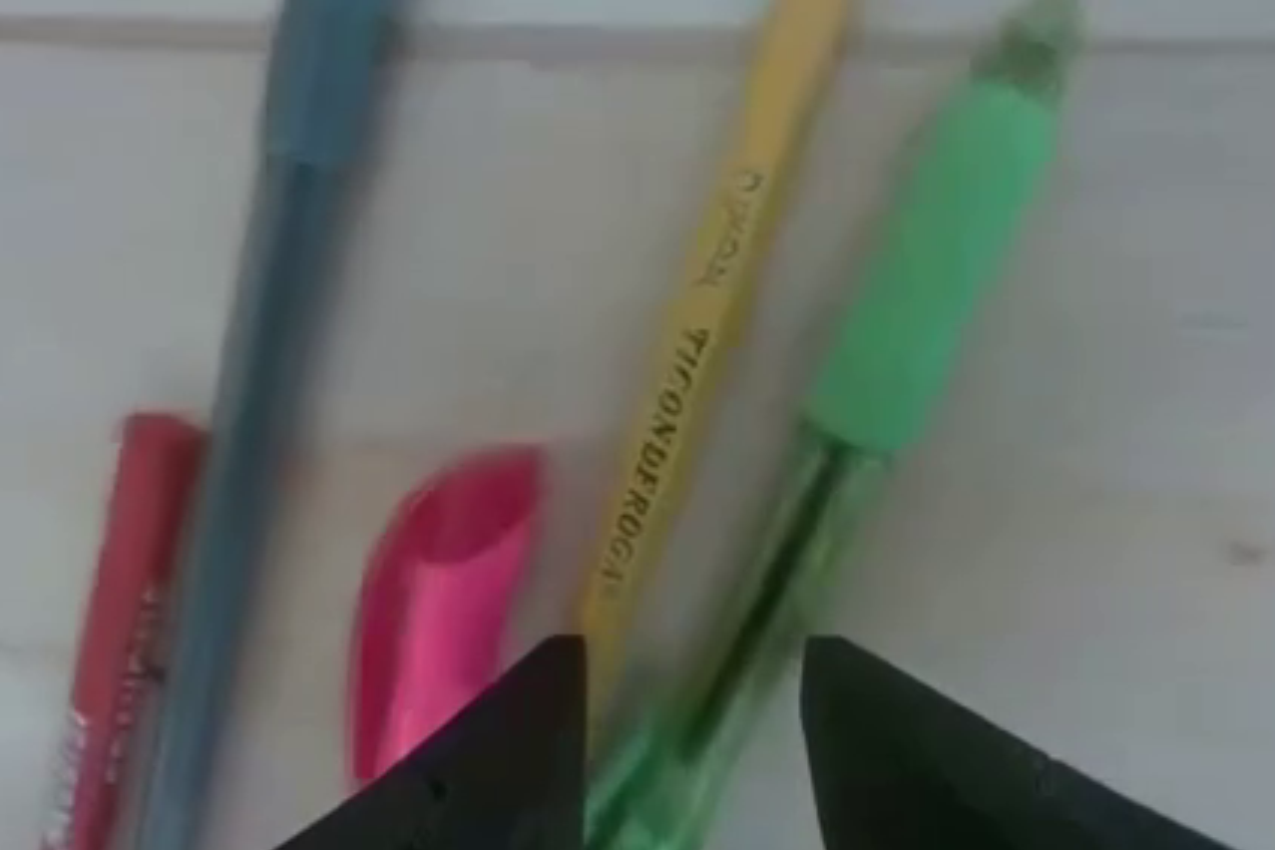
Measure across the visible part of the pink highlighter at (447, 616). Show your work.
True size ≈ 1.8 cm
Edge pixels: (360, 591), (504, 632)
Apparent size = √((504 - 360)² + (632 - 591)²) = 150 px
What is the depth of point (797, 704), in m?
0.115
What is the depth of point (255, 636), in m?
0.121
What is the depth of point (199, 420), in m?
0.112
